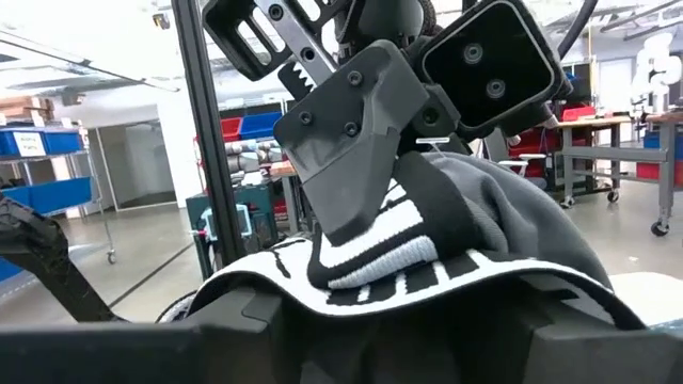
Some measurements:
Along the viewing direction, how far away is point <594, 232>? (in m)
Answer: 3.005 meters
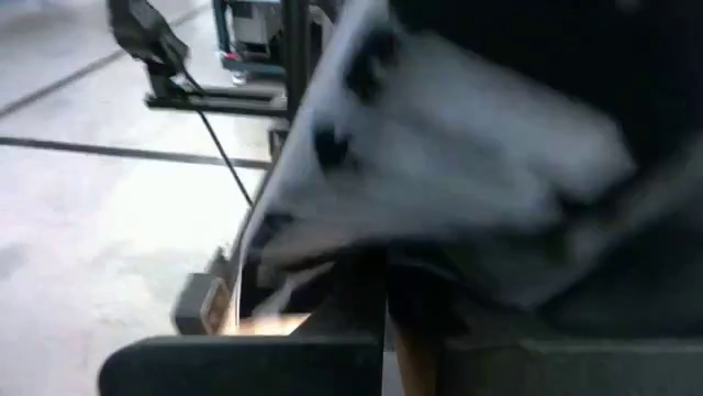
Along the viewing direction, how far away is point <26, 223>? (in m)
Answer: 1.351 meters
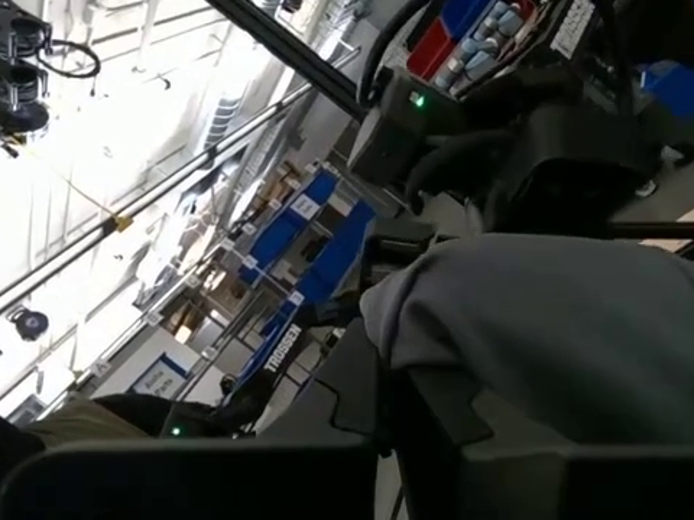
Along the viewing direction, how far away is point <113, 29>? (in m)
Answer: 3.084 meters
